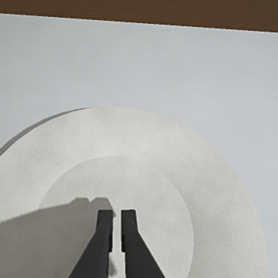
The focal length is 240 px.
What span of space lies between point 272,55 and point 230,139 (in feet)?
0.437

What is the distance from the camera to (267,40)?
0.290 m

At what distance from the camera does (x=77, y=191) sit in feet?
0.549

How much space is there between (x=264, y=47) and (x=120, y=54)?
0.165 metres

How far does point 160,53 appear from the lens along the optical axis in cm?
26.1

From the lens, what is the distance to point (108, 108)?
195 millimetres

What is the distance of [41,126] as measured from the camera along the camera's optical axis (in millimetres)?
179

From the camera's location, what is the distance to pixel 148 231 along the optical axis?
15.9cm

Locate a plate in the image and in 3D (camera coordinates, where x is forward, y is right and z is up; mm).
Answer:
(115, 172), at (178, -18, -26)

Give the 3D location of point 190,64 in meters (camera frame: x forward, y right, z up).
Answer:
(0.256, 0.054, 0.079)

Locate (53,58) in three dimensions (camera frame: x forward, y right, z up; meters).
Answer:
(0.242, -0.091, 0.085)

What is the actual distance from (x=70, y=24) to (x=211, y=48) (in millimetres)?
166

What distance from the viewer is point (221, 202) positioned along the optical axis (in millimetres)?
168

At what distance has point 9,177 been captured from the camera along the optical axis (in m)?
0.158
